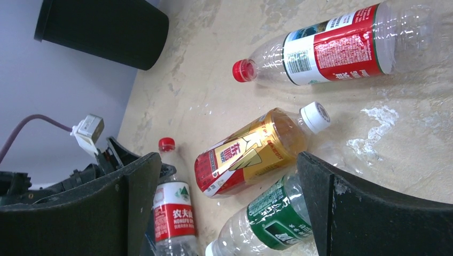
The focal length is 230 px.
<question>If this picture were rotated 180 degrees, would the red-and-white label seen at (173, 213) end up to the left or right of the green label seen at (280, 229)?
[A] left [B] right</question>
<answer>B</answer>
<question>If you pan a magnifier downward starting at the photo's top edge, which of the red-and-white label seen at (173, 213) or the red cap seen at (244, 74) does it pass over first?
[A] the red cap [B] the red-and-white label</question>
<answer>A</answer>
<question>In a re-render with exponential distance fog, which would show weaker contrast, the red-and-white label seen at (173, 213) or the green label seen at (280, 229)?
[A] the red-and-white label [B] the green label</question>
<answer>A</answer>
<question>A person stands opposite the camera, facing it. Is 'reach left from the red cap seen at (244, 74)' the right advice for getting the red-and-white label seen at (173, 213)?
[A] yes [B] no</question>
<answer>B</answer>
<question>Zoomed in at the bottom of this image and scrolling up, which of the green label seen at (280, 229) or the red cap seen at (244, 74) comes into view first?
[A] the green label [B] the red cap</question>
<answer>A</answer>
